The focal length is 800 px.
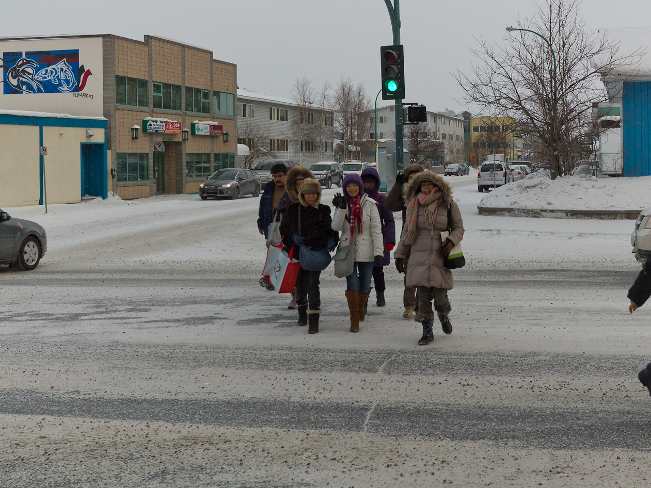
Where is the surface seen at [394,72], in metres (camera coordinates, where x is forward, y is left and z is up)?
(15.89, -1.36, 3.40)

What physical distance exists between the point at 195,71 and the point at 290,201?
4183cm

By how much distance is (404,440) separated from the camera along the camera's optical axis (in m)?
4.80

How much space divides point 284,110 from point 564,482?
71.3 metres

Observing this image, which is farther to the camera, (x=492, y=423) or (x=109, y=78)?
(x=109, y=78)

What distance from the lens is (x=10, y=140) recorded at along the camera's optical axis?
111ft

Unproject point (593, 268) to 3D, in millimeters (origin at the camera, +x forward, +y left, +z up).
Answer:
(12357, -4193, -385)

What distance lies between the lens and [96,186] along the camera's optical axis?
3992 cm

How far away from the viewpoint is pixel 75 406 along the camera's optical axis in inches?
226

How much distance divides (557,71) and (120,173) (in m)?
25.0

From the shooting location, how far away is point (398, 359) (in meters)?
6.84

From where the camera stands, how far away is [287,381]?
6242mm

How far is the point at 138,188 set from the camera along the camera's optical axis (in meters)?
42.4

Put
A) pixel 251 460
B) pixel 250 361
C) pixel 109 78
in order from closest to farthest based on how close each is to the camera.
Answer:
pixel 251 460, pixel 250 361, pixel 109 78

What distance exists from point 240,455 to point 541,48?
66.2 ft

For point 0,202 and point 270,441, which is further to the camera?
point 0,202

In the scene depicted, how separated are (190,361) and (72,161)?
3238 cm

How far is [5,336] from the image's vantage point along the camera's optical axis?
8219 millimetres

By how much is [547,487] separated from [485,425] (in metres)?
1.00

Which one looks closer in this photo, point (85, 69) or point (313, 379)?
point (313, 379)

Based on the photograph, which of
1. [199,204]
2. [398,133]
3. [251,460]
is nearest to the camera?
[251,460]

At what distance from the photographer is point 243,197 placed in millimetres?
38812

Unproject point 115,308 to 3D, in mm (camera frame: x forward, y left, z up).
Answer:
(9774, 2501, -773)
